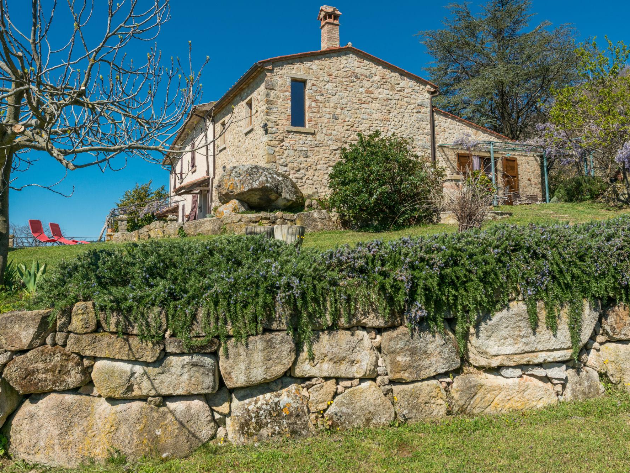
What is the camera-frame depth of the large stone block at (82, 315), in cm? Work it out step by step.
Edge pixels: (82, 301), (82, 333)
True size parallel to the image plane ~ 25.7 cm
Apparent size = 333 - 301 = 32 px
Focal length ~ 460 px
Distance from the camera = focal length * true size / apparent size = 460 * 25.7 / 32 = 369.4 cm
